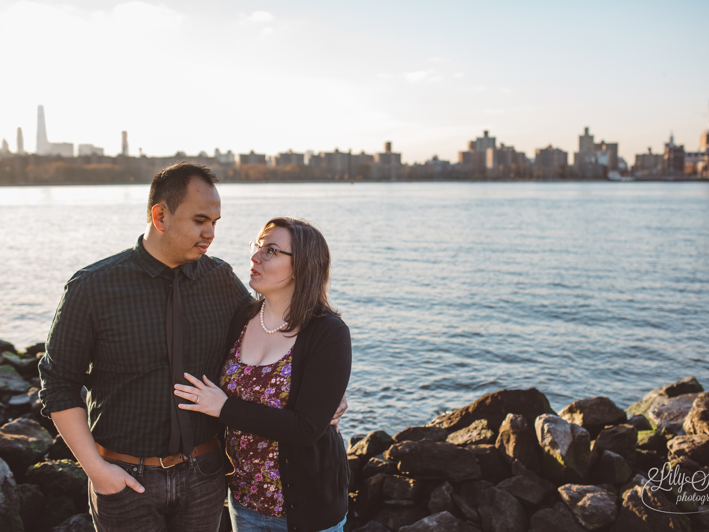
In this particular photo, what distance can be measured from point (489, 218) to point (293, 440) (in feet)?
172

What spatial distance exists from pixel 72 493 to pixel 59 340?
327 centimetres

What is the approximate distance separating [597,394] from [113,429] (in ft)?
32.0

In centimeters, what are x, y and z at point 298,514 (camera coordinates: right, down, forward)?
(-26, 116, 270)

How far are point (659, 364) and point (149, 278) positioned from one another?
40.4 ft

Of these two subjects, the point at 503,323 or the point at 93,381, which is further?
the point at 503,323

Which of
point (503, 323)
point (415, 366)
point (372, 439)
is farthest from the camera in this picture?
point (503, 323)

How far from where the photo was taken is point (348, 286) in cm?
1990

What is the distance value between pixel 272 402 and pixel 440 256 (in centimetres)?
2575

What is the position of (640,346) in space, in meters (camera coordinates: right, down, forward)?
(6.75, 1.90, 13.39)

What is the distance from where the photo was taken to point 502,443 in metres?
5.96

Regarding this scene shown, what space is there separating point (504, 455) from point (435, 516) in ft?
4.25

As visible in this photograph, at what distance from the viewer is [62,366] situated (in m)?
2.52

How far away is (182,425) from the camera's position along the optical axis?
8.80 feet

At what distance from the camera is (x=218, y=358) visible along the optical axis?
9.53 feet

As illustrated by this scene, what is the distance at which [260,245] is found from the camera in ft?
9.66

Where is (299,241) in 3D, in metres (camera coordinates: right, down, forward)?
(-0.27, -0.12, 2.87)

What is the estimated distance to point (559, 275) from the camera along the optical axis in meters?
22.7

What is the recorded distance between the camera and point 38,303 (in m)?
18.2

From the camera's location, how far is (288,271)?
2889 mm

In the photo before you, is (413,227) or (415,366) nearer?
(415,366)

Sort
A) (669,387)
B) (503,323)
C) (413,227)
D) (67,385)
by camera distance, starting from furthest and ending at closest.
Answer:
(413,227) > (503,323) > (669,387) > (67,385)

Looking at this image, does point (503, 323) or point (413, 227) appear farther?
point (413, 227)
